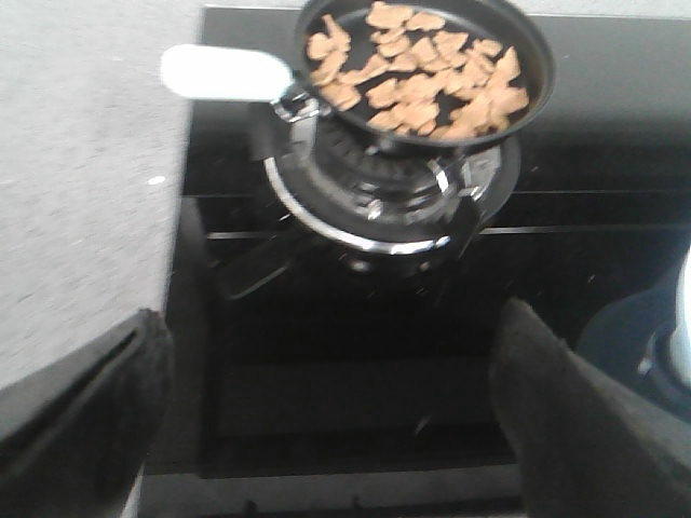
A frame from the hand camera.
distance the meat at (422, 51) to the spot at pixel (385, 25): 1.6 inches
camera depth of the black frying pan at (529, 50): 13.8 inches
depth at the meat at (422, 51): 13.7 inches
